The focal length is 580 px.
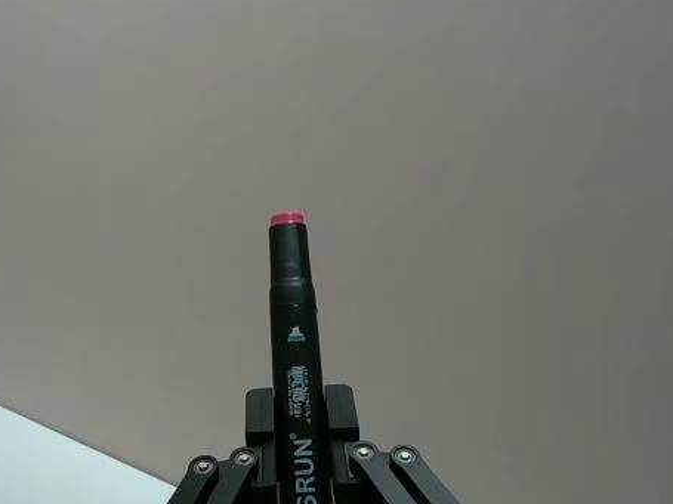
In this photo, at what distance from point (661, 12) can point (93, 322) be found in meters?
0.49

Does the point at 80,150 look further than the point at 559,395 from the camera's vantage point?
Yes

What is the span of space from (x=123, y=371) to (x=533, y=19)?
1.417 ft

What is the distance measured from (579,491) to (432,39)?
0.30m

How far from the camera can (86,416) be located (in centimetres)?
54.6

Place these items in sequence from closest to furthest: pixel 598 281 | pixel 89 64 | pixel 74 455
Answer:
pixel 598 281 → pixel 89 64 → pixel 74 455

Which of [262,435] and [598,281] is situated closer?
[262,435]

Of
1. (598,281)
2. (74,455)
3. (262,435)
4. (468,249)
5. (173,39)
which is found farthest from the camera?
(74,455)

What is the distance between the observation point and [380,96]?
0.39m

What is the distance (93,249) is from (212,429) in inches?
7.58

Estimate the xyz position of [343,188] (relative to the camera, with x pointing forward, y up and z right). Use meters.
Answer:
(0.410, 0.045, 0.005)

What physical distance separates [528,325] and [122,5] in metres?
0.40

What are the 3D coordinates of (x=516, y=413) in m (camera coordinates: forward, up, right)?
(0.385, -0.103, 0.114)

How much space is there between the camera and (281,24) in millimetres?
410

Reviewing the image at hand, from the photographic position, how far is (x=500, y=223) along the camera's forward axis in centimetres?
37.2

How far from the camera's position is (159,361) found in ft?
1.65

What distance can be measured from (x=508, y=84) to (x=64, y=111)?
37.8 cm

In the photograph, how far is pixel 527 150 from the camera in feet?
1.18

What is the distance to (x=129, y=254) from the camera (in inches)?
19.58

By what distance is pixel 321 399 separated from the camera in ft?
0.52

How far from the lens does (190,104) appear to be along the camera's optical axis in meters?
0.45

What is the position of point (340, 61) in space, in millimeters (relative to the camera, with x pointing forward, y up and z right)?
(397, 131, 3)
